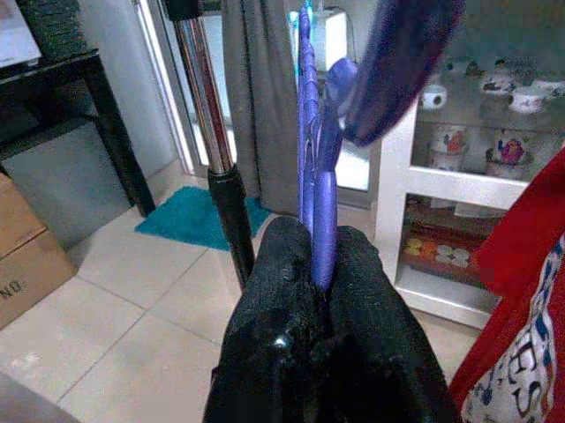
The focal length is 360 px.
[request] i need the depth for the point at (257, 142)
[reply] ~1157 mm
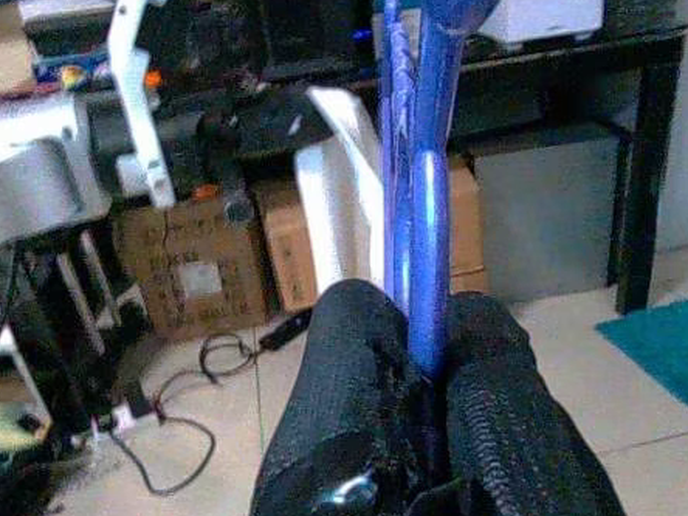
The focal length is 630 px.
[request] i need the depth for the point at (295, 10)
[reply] ~920 mm
